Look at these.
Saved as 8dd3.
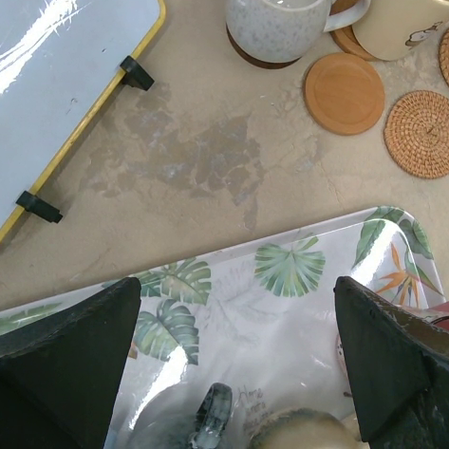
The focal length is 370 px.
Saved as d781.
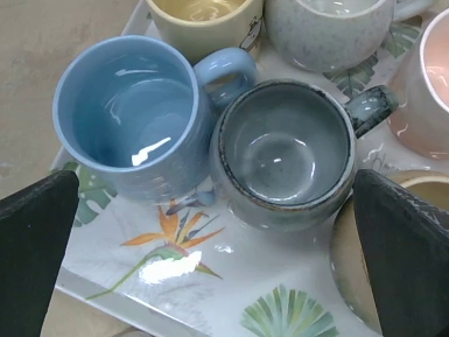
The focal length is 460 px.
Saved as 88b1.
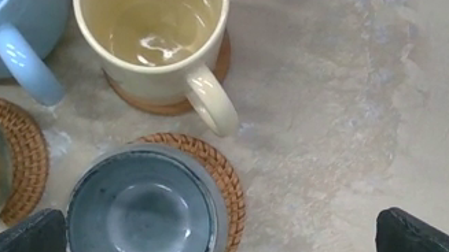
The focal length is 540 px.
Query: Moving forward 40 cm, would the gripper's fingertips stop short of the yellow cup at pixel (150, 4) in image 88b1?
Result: no
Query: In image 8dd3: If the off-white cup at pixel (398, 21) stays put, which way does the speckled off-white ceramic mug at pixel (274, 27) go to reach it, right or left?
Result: right
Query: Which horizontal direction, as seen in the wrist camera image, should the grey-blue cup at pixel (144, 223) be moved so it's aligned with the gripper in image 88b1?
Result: right
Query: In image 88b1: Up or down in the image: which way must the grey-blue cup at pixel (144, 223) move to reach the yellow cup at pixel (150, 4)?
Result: up
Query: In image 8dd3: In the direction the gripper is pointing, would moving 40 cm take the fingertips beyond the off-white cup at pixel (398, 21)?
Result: yes
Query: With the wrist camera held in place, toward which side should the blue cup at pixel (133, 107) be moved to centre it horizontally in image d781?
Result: right
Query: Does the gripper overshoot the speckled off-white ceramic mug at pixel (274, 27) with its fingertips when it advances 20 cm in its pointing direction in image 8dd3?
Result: no
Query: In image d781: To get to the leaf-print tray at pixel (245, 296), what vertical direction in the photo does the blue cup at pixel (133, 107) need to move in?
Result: down
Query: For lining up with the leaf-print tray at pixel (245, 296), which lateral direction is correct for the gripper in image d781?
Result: right
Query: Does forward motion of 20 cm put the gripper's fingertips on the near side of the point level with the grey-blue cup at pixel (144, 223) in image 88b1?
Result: no
